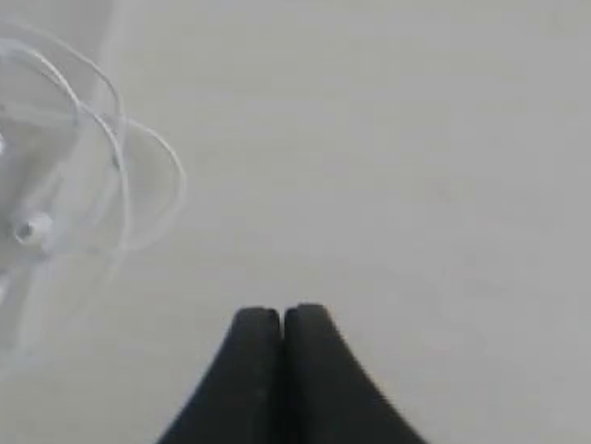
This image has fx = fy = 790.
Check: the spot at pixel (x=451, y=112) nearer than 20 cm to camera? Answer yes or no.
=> no
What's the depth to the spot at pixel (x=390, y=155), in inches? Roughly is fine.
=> approximately 13 in
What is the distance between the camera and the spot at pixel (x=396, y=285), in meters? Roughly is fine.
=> approximately 0.33 m
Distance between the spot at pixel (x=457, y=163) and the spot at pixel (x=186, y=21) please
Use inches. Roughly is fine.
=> approximately 5 in
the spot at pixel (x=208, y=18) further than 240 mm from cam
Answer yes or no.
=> yes
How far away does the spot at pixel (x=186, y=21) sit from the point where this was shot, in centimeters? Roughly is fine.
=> approximately 32 cm
